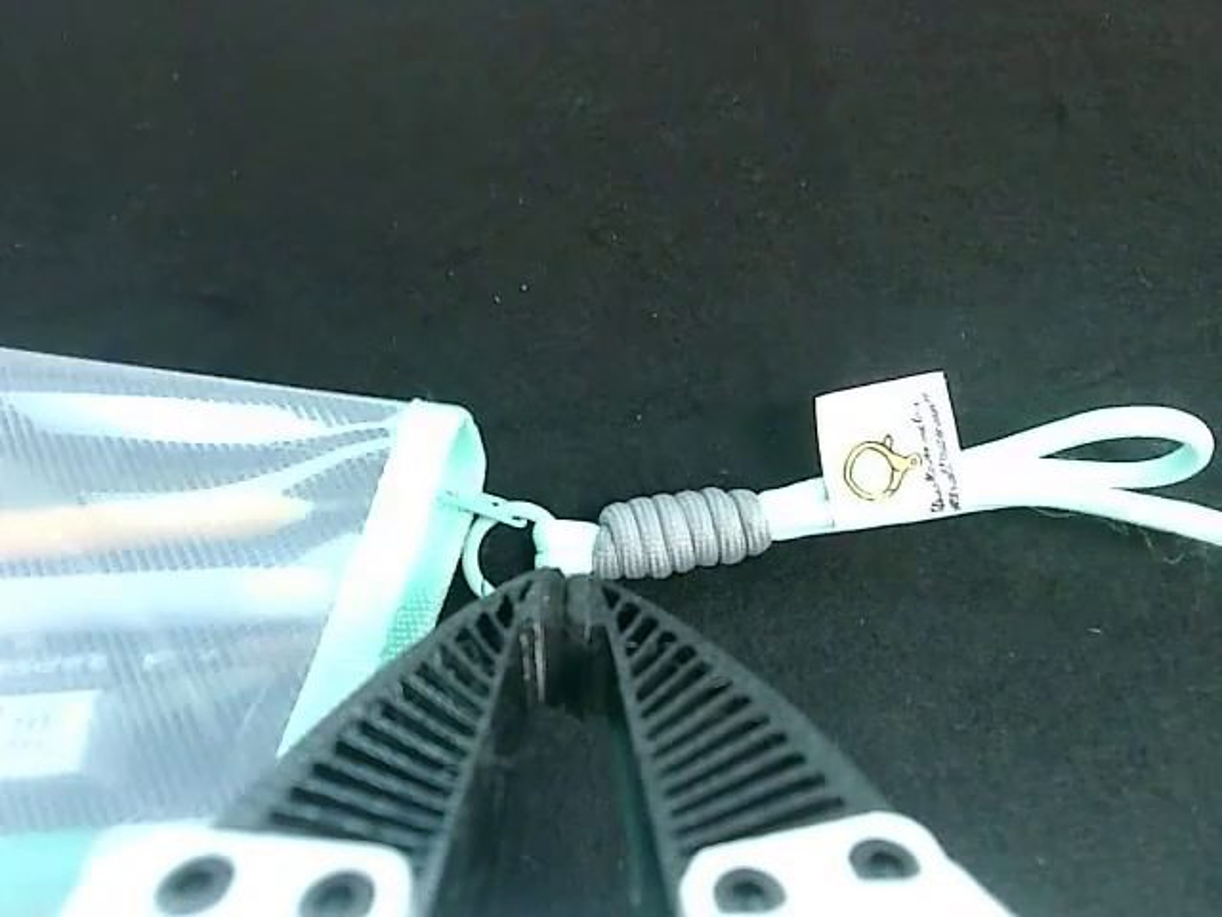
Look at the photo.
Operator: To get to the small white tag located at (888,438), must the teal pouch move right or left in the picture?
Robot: Right
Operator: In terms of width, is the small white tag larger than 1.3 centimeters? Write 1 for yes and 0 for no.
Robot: 1
